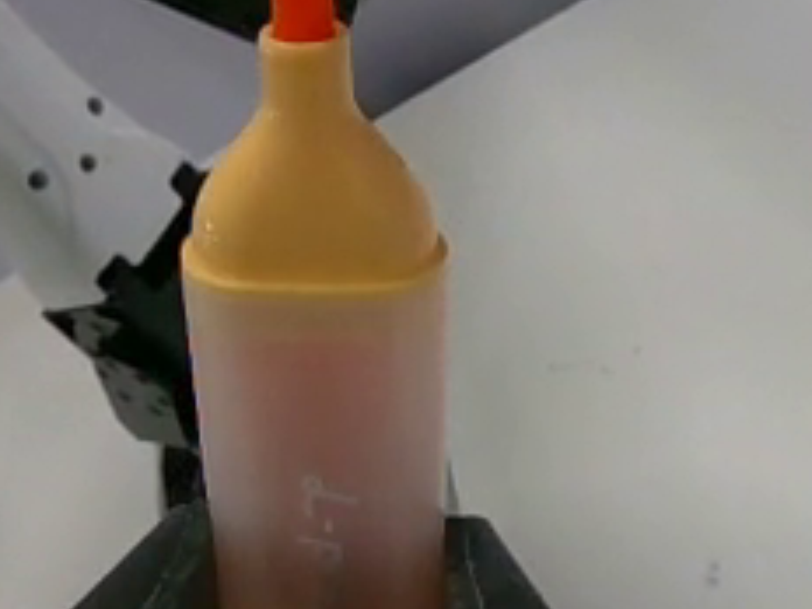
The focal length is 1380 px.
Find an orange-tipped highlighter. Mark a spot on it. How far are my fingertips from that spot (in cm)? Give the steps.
Where the fingertips would meet: at (330, 544), depth ≈ 14.9 cm
Orange-tipped highlighter: at (309, 257), depth ≈ 11.7 cm
Ahead = object depth − fingertip depth = 11.7 − 14.9 = -3.2 cm
Right of the fingertips ≈ -0.1 cm
Down from the fingertips ≈ -2.8 cm
Total distance = √(ahead² + right² + down²) = √((-3.2)² + (-0.1)² + (-2.8)²) = 4.3 cm
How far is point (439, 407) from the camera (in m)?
0.131
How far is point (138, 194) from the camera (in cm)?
48.6
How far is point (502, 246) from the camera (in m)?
0.644
